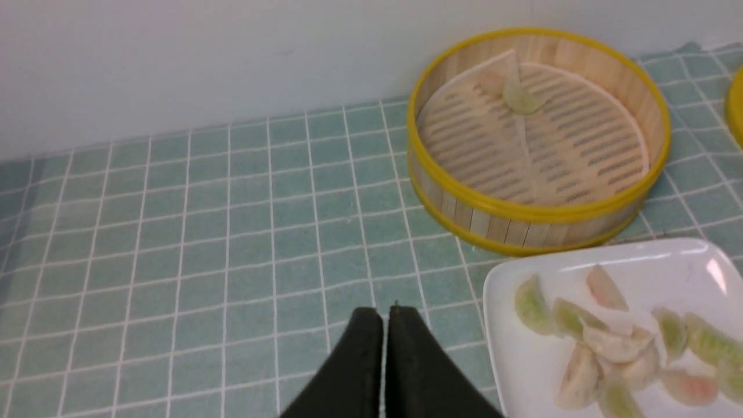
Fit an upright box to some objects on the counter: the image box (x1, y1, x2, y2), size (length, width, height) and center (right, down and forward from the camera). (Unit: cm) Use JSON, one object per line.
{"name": "yellow round object", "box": [407, 28, 672, 256], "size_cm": [26.3, 25.6, 7.2], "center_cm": [16.9, -7.7, 56.4]}
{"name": "bamboo steamer basket", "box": [407, 28, 672, 255], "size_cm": [26.0, 25.4, 7.2], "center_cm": [16.9, -7.6, 56.4]}

